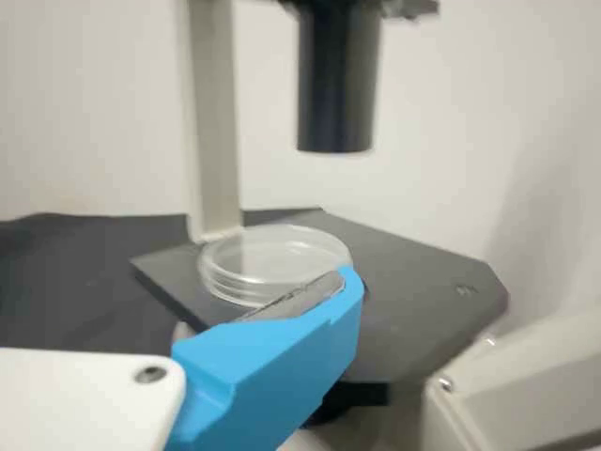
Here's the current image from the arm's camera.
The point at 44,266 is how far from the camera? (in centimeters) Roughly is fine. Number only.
72
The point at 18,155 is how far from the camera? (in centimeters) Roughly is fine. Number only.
93
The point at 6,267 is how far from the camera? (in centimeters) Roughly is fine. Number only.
72
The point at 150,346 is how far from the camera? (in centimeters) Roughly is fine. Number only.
49
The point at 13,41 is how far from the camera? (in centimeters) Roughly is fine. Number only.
85
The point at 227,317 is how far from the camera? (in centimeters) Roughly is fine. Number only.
21
